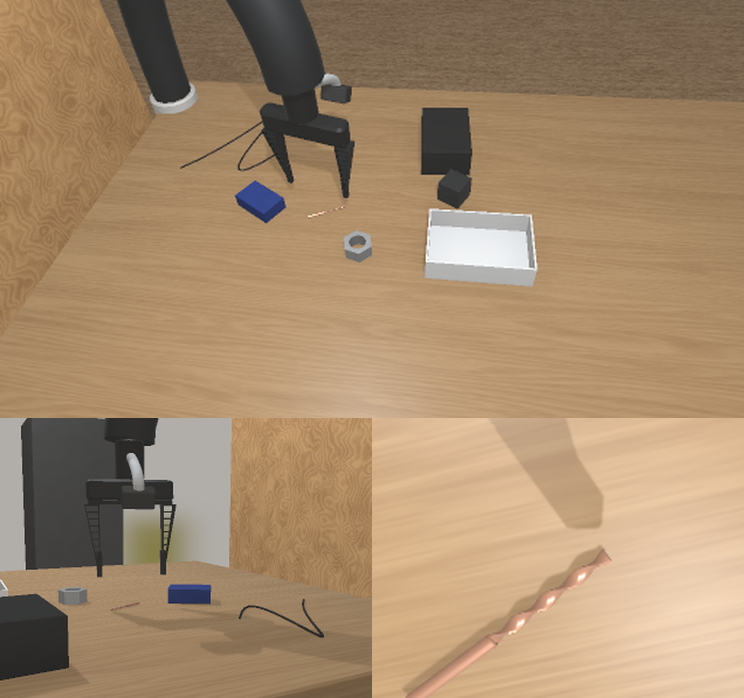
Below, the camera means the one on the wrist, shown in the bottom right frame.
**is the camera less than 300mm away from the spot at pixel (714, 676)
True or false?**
True

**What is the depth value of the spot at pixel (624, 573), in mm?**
168

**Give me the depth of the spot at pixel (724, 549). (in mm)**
168

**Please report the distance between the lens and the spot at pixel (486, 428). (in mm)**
149

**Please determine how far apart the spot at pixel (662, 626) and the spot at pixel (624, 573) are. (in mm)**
18

